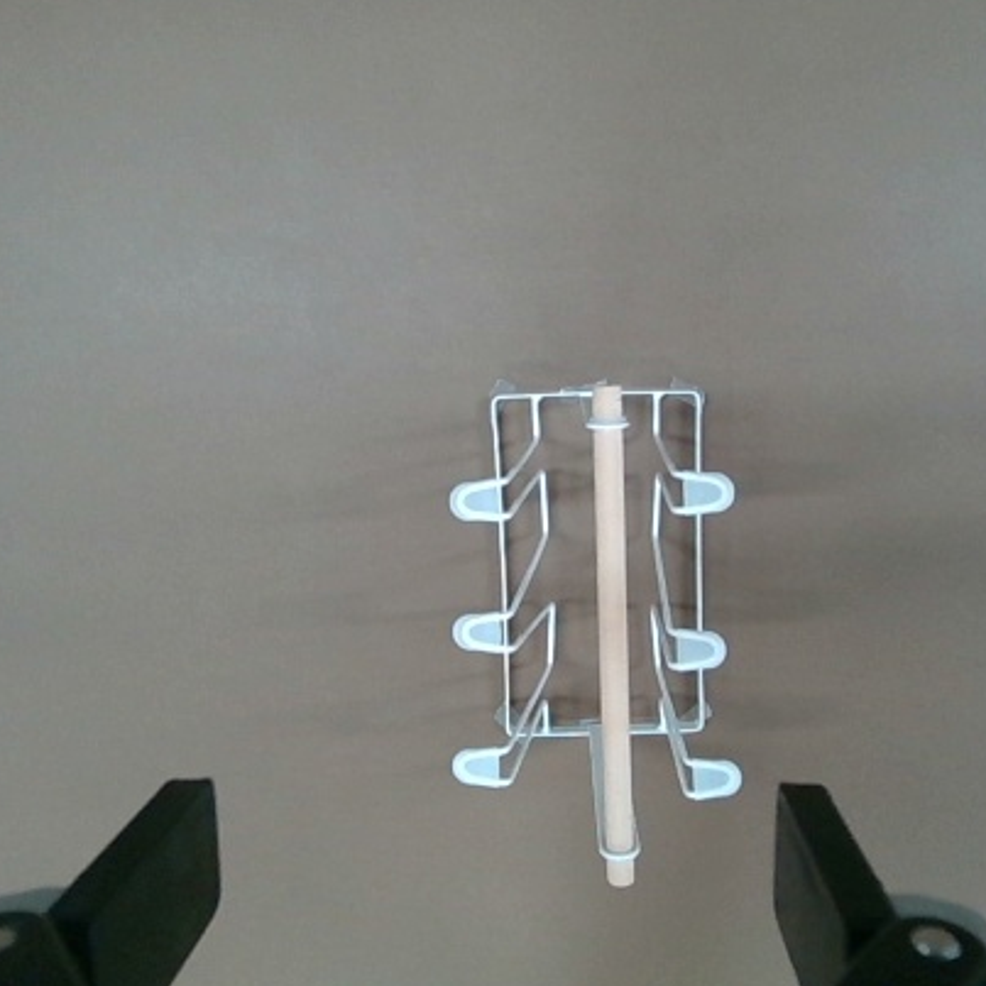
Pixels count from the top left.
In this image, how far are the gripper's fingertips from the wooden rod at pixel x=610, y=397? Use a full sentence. The straight-line distance between the gripper tips and the wooden rod at pixel x=610, y=397 is 0.292 m.
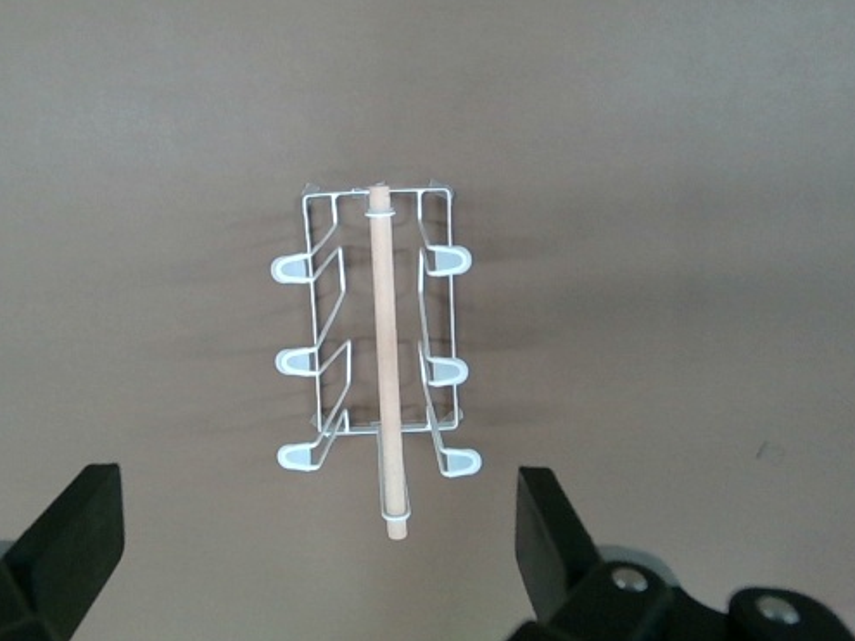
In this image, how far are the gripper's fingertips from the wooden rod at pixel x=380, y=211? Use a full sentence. The straight-line distance between the gripper tips and the wooden rod at pixel x=380, y=211 is 0.287 m.
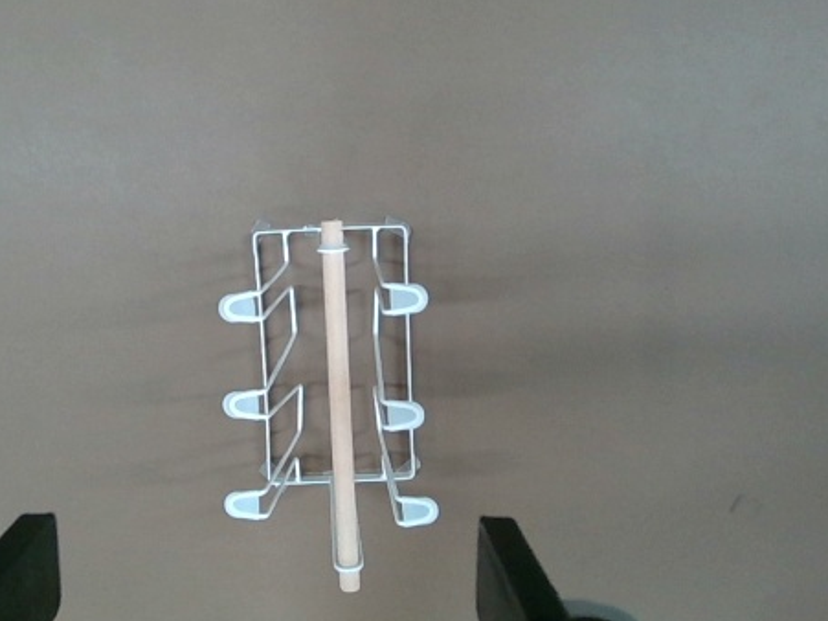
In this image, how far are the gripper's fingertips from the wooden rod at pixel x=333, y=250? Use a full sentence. The straight-line distance between the gripper tips and the wooden rod at pixel x=333, y=250 is 0.295 m.
